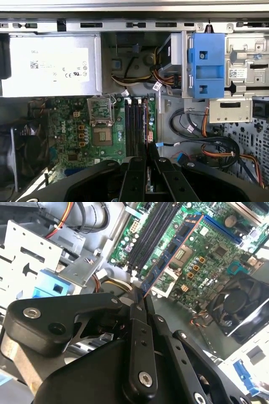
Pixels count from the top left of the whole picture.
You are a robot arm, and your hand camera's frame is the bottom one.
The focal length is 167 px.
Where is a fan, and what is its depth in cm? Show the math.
Location: (241, 305)
Edges: (220, 328), (265, 284)
Size in the image = √((265 - 220)² + (328 - 284)²) = 63 px
Real size ≈ 9.2 cm
Depth = focal length · real size / size in the image = 167 · 9.2 / 63 = 24.4 cm
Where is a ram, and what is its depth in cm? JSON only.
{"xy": [169, 254], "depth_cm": 14.5}
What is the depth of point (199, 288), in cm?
37.1
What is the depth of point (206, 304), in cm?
36.3
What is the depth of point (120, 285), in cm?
37.1
